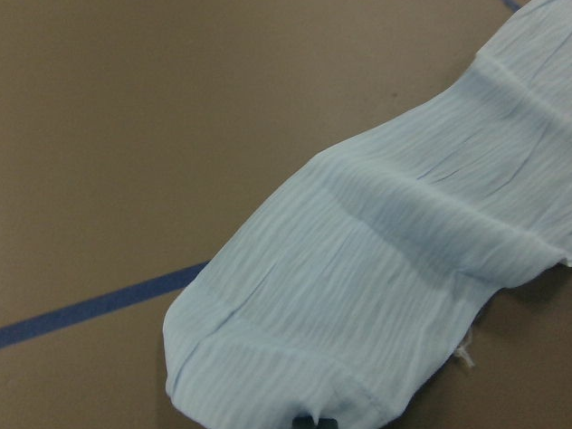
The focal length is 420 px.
From where the camera is, is the spot at pixel column 270, row 391 the more distant one compared to the spot at pixel column 339, row 162? (yes/no)
No.
What's the distance to the spot at pixel column 20, row 347 from the camera position, in m?
Roughly 0.187 metres from the viewpoint.
Judging from the image, how far is the spot at pixel column 85, row 218 from the spot at pixel column 270, row 391, in m?
The distance is about 0.126 metres.
Kindly provide the distance between the spot at pixel column 20, row 347 and the spot at pixel column 187, row 410. Use m.
I get 0.083 metres.
I'd like to know how much farther the spot at pixel column 178, row 296 is than the spot at pixel column 187, row 410 from where the camera is. Use m.
Around 0.029 metres, I think.
